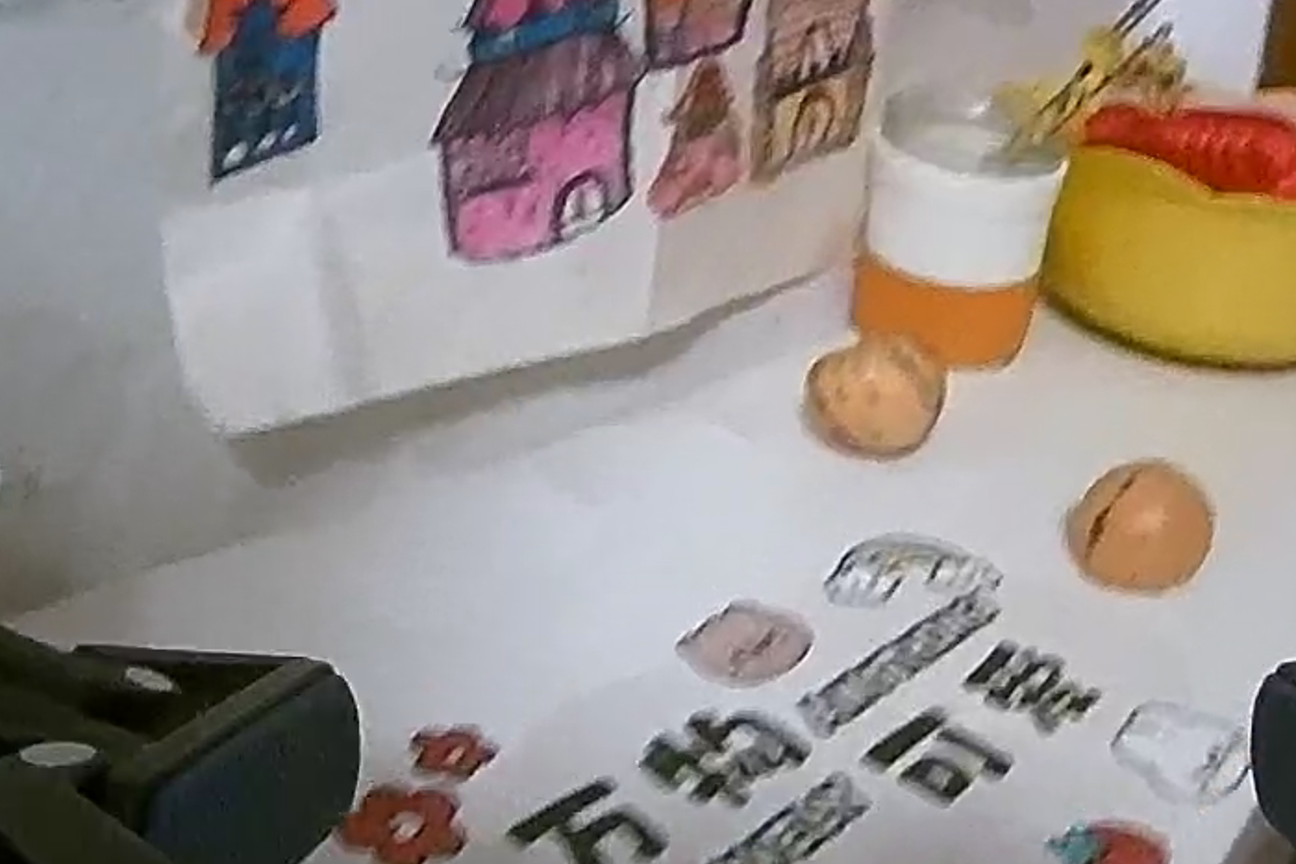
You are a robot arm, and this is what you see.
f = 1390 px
(1) Which half, bottom or top, does the brown fruit located at (x=1143, y=522) occupy after the frame is given a three-quarter turn clockwise?
Solution: top
(2) To centre the brown fruit located at (x=1143, y=522) in the photo, should the camera be panned left or right?
Solution: right
